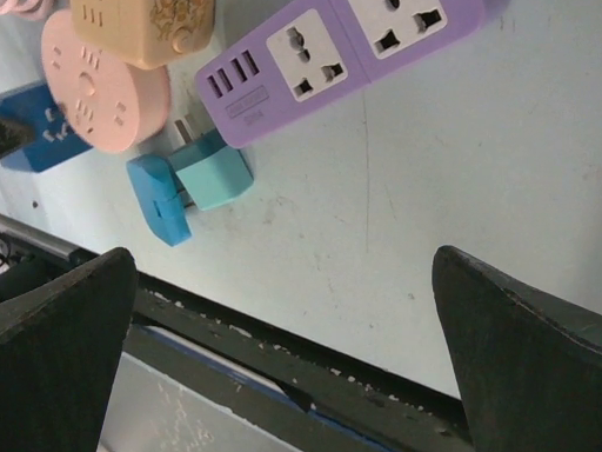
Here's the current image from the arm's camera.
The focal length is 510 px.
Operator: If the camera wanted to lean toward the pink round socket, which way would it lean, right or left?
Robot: left
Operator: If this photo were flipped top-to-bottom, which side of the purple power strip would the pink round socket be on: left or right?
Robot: left
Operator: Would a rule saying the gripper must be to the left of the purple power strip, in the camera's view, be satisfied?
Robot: yes
